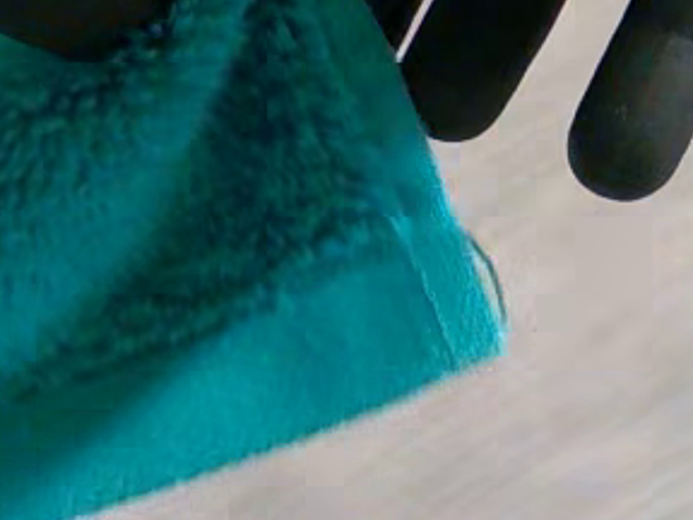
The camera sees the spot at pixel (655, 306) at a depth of 58 cm.
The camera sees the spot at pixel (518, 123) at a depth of 57 cm.
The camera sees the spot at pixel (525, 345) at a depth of 58 cm.
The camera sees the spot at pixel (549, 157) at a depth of 58 cm.
